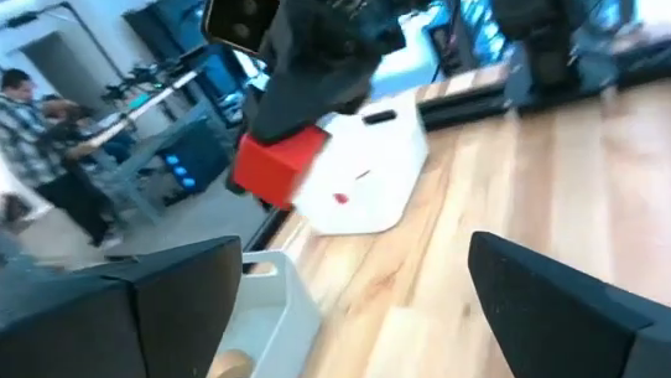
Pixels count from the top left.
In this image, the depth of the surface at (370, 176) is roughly 440 mm.
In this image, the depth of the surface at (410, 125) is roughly 545 mm.
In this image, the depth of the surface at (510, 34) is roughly 487 mm.
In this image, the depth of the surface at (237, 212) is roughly 2727 mm.
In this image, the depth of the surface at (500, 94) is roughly 585 mm.
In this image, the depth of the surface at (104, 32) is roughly 4194 mm.
